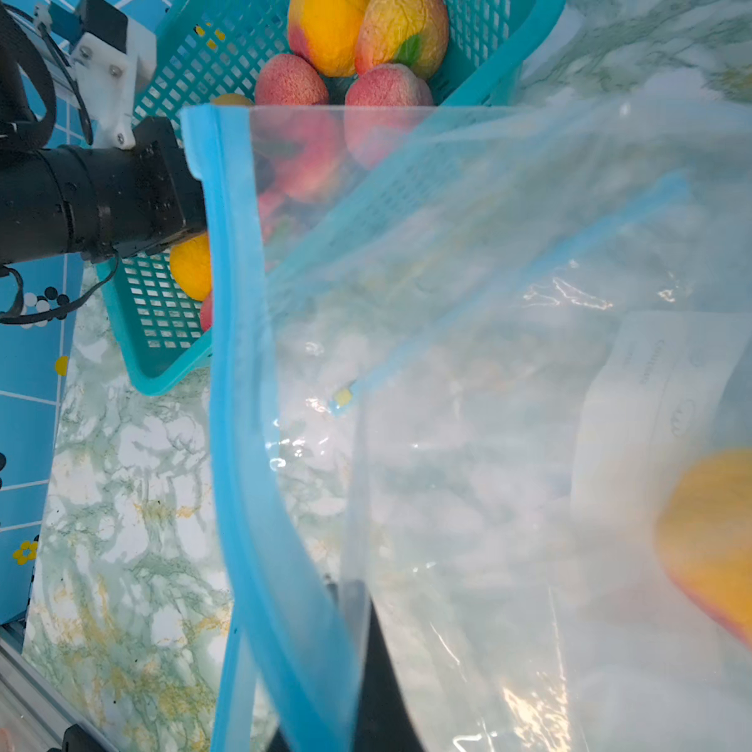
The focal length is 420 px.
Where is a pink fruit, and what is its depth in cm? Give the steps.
Position in the image: (290, 82)
Edges: (257, 80), (320, 79)
Size in the image = √((320 - 257)² + (80 - 79)²) = 63 px
Real size ≈ 5.3 cm
Distance = focal length × real size / size in the image = 420 × 5.3 / 63 = 35.3 cm
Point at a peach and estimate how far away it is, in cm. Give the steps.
Position in the image: (403, 29)
Edges: (359, 34), (448, 41)
Size in the image = √((448 - 359)² + (41 - 34)²) = 89 px
Real size ≈ 6.4 cm
Distance = focal length × real size / size in the image = 420 × 6.4 / 89 = 30.2 cm
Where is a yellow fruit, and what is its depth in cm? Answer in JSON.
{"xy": [190, 267], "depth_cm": 37.1}
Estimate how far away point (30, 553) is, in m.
0.60
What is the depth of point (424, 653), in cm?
28.1
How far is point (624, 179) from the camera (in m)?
0.27
